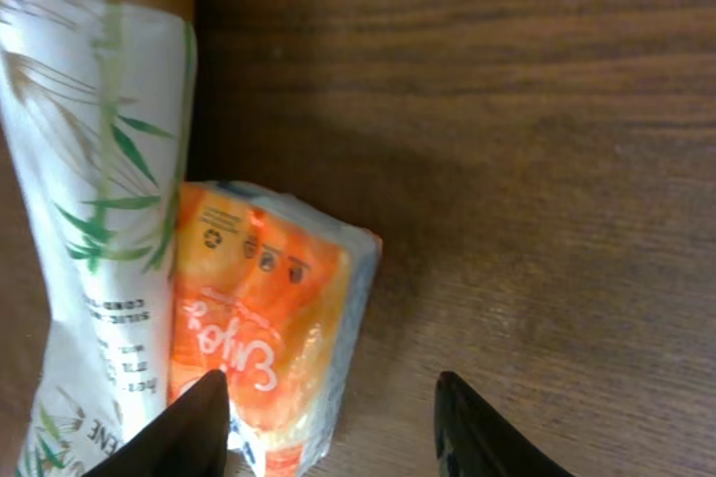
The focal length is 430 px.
Query: How far is the white leaf-printed tube in front of your fingers, counting only the gripper's forward direction? Answer in cm. Tell me briefly.
Result: Around 2.7 cm forward.
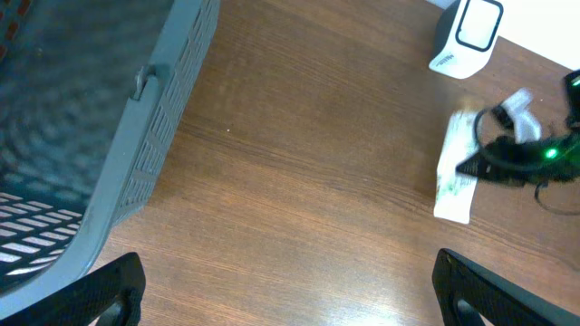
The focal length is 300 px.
Query: How far is the grey basket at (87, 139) in front of your fingers, counting only the gripper's forward direction? Answer in cm. Tell me briefly.
Result: Around 32.7 cm forward.
